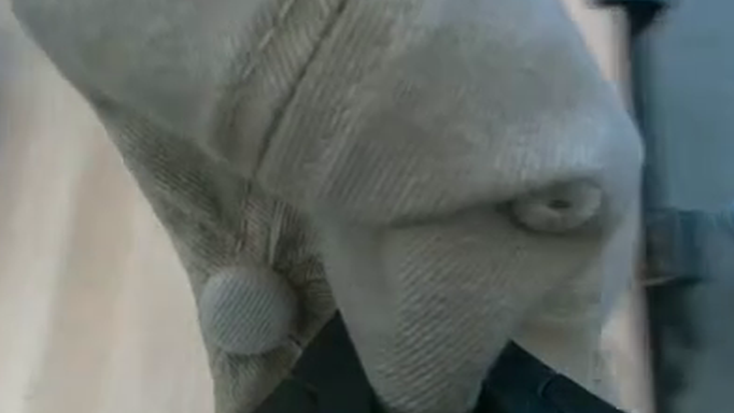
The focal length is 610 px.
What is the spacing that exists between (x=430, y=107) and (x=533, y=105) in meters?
0.01

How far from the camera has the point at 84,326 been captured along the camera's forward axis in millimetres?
430

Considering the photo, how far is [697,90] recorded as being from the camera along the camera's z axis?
4.763 ft

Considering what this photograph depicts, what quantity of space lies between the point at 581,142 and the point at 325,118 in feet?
0.09

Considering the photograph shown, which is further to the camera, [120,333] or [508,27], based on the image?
[120,333]

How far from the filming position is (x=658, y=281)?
1.287 feet

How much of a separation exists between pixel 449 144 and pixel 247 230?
41 mm

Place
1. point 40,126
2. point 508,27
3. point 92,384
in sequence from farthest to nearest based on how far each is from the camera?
point 40,126 > point 92,384 > point 508,27

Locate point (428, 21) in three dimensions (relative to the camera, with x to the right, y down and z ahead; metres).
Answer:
(0.006, -0.019, 0.064)

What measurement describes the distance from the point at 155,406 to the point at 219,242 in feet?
1.19

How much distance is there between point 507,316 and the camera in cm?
7.2

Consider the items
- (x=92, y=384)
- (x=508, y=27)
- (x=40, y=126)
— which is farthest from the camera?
(x=40, y=126)

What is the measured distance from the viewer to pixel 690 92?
4.764 feet

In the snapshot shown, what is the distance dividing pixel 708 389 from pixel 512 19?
1.43m

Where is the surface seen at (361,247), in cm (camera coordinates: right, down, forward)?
(-0.1, 0.5, 7.2)

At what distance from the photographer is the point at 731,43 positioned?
1.48m

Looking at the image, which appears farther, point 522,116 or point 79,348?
point 79,348

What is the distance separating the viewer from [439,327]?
7.0cm

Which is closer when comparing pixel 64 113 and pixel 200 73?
pixel 200 73

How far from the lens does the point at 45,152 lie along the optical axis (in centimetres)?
47.3

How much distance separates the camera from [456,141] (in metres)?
0.07

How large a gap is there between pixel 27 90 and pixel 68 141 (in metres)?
0.06

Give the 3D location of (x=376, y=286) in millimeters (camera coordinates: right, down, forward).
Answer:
(1, 10, 72)
